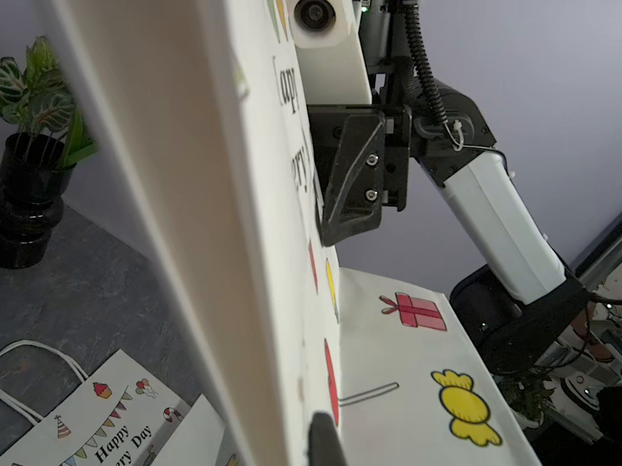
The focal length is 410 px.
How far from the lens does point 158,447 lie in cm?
54.7

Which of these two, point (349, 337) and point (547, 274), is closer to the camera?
point (349, 337)

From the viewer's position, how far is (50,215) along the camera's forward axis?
1.995 feet

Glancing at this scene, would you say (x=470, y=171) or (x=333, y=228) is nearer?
(x=333, y=228)

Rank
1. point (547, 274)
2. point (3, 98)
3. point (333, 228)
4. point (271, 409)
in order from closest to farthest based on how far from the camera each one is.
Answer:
point (271, 409) < point (333, 228) < point (547, 274) < point (3, 98)

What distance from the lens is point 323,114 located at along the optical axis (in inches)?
8.47

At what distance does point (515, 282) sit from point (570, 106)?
1.393 feet

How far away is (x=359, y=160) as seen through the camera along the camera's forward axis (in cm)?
21.1

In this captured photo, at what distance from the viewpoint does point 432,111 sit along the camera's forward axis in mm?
294

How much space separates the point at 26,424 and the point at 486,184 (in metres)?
0.558

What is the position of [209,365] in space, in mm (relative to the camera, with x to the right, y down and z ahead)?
(-16, 20, 67)

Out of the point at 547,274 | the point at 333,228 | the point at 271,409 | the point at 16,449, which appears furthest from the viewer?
the point at 16,449

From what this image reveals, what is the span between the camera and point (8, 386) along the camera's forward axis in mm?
500

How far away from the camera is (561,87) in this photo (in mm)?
669

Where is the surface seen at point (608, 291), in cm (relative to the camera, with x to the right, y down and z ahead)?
(52.0, 9.3, 76.1)

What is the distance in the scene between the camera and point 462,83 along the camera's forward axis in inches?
26.82

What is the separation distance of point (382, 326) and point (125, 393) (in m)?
0.487

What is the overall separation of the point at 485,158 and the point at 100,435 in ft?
1.737

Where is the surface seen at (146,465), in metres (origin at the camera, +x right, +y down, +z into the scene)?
(-0.207, 0.269, 0.522)

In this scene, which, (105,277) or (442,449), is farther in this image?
(105,277)

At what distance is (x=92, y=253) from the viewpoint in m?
0.733

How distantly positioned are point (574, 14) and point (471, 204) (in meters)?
0.479

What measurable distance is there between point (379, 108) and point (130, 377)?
1.766 ft
